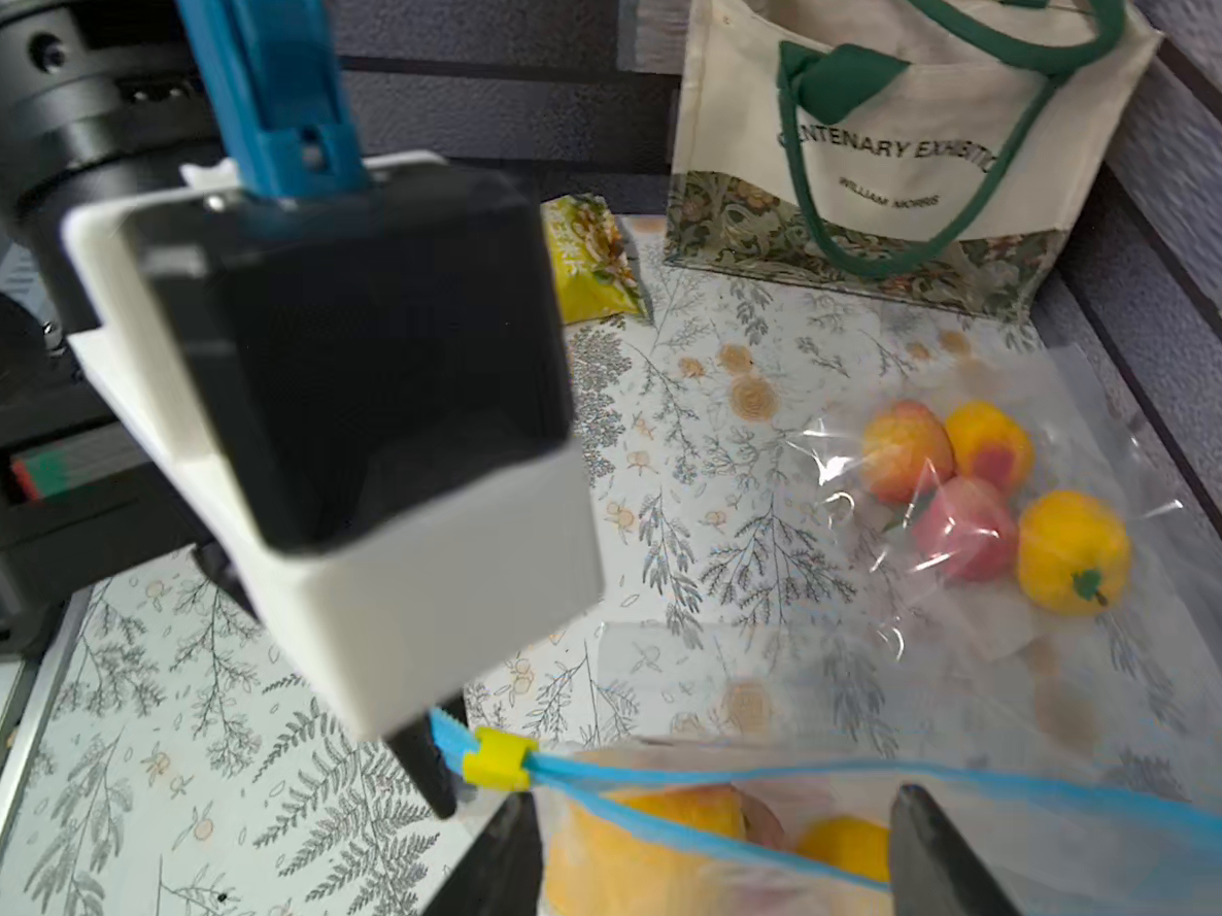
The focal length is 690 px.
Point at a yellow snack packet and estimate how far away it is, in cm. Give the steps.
Pixel: (598, 289)
Endpoints: (578, 195), (603, 316)
Size in the image = √((603 - 578)² + (316 - 195)²) = 124 px
Actual size ≈ 10.4 cm
Depth = focal length × actual size / size in the image = 690 × 10.4 / 124 = 57.9 cm
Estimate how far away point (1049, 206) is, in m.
0.550
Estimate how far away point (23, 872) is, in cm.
32.3
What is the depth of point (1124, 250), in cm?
59.6
